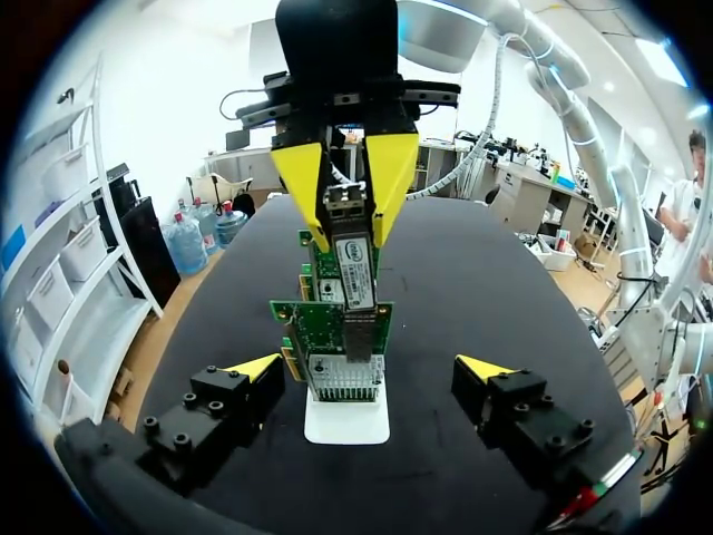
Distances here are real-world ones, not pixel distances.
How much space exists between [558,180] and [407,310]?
7.863 ft

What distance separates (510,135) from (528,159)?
409mm

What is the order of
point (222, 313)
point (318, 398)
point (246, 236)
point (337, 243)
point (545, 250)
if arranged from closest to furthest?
point (337, 243) < point (318, 398) < point (222, 313) < point (246, 236) < point (545, 250)

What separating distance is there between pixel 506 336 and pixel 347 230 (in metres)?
0.297

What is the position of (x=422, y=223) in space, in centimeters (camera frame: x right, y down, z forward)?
(13.1, -11.6, 53.7)

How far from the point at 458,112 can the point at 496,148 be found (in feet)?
3.426

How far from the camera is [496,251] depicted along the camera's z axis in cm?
46.1

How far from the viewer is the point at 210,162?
6.783 ft

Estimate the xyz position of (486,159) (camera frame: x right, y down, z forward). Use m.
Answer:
(1.181, -1.121, 1.924)

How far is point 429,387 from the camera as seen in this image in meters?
0.228

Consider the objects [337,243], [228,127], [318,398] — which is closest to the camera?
[337,243]

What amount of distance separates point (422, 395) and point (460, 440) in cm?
6.7

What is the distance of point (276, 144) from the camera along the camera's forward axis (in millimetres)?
116

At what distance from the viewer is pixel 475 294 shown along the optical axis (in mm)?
349

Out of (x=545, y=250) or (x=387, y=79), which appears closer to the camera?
(x=387, y=79)

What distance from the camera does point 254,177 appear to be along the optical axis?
281.6 cm

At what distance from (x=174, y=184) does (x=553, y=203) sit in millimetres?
3777

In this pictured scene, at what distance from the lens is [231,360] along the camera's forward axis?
234 millimetres

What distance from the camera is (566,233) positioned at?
1598mm

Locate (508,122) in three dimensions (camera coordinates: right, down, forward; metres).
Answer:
(1.815, -1.939, 2.148)

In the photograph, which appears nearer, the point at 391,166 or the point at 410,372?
the point at 391,166

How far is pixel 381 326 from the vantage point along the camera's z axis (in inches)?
5.17

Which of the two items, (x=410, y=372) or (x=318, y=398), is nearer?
(x=318, y=398)
